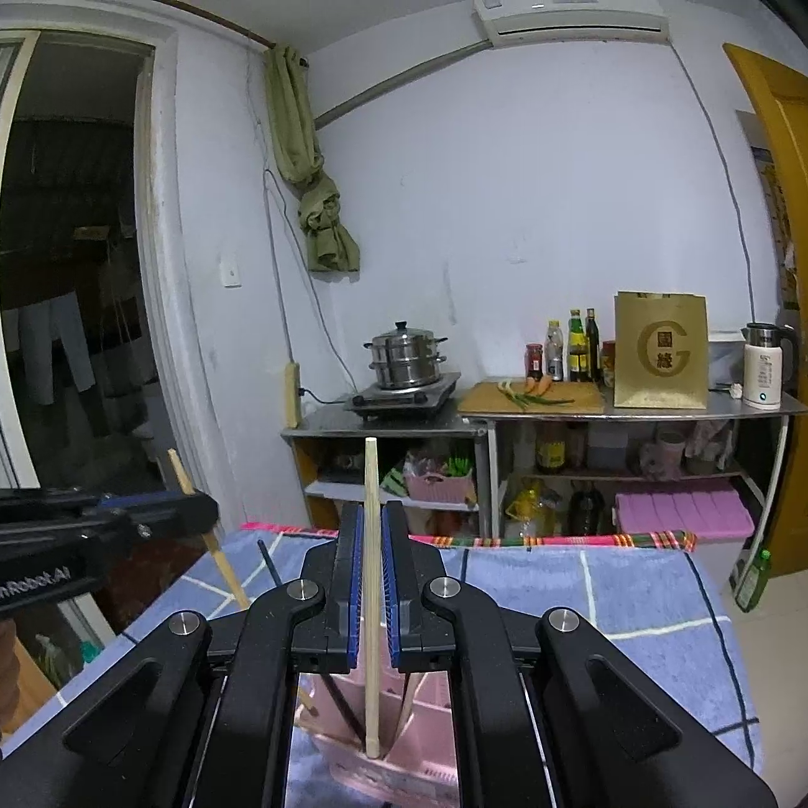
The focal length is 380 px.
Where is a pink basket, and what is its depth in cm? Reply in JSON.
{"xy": [431, 486], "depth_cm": 121.7}
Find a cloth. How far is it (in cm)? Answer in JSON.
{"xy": [47, 321], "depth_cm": 181.8}
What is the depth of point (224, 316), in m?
1.160
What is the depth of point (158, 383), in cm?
164.3
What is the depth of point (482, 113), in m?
1.136
